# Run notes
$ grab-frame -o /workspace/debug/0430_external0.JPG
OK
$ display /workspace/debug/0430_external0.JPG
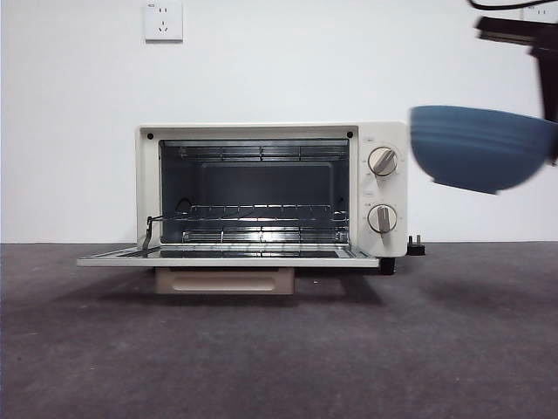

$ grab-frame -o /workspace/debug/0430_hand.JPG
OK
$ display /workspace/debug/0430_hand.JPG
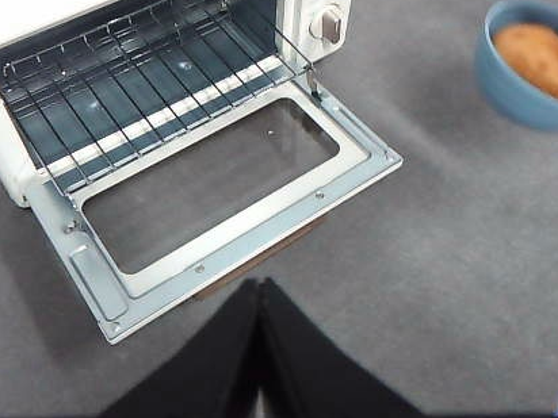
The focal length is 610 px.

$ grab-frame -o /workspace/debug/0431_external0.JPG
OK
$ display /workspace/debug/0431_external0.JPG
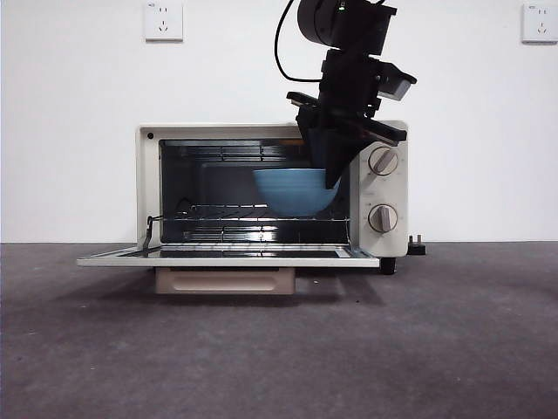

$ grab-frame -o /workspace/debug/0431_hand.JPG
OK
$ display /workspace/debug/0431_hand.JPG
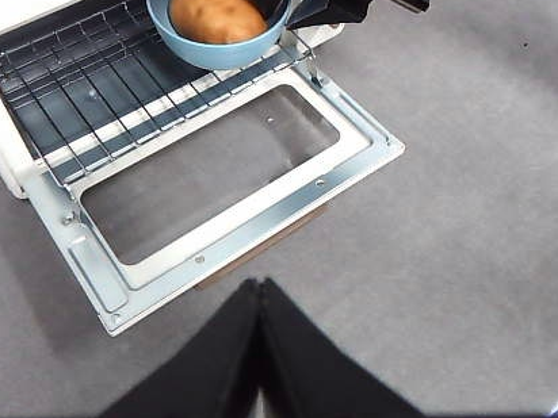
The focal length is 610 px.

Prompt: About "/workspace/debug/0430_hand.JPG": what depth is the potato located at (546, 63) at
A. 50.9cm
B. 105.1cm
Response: A

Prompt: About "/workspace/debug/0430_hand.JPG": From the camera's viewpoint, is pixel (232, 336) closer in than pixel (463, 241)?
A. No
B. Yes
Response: B

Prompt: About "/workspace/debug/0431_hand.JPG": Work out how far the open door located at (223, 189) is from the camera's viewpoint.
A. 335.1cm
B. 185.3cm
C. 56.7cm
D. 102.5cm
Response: C

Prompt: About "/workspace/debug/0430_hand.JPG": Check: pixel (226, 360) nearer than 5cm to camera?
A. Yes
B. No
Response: B

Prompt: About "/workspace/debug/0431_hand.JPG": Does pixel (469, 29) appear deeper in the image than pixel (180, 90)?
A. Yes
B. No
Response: A

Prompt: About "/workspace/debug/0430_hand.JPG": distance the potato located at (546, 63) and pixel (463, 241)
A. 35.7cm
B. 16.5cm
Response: B

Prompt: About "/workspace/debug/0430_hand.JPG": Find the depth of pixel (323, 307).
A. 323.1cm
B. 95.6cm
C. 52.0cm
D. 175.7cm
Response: C

